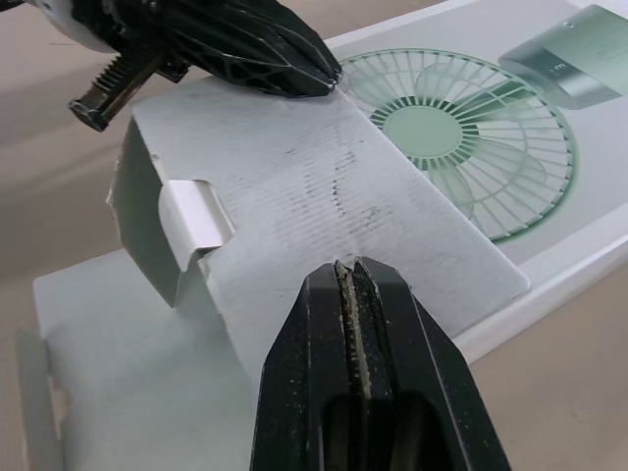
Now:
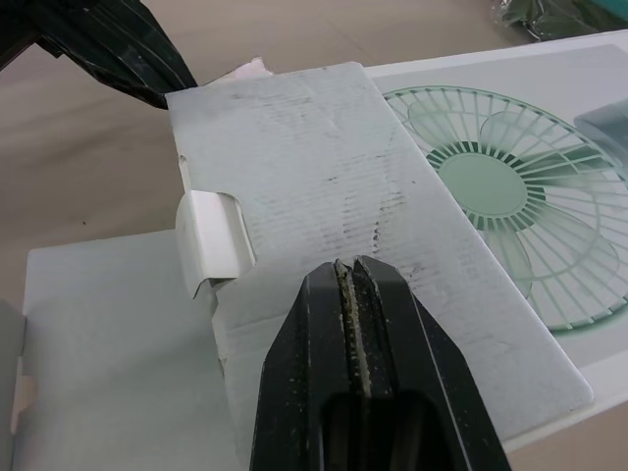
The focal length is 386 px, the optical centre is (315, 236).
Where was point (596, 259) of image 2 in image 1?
[528, 177]
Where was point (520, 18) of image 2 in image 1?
out of view
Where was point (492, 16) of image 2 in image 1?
out of view
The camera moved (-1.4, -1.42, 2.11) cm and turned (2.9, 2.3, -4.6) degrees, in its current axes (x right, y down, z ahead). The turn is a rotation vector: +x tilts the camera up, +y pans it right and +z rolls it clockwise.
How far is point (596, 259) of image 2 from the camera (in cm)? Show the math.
Match in image 1: (528, 177)
Lens distortion: small
Without the rotation = (528, 177) rotated by (-2.9, -2.3, 4.6) degrees = (510, 214)
Disparity in x = 510 − 596 = -86 px
Pixels from centre = 510 − 315 = 195 px
Depth = (focal length × move right − pixels from centre × move ahead) / disparity = (386 × (-1.4) − 195 × 2.11) / (-86) = (-540.4 − 411.45) / (-86) = -951.85 / (-86) = 11.1 cm
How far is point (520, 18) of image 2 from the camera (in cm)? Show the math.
Match in image 1: out of view, so can't triangulate
Depth ≈ 33.7 cm
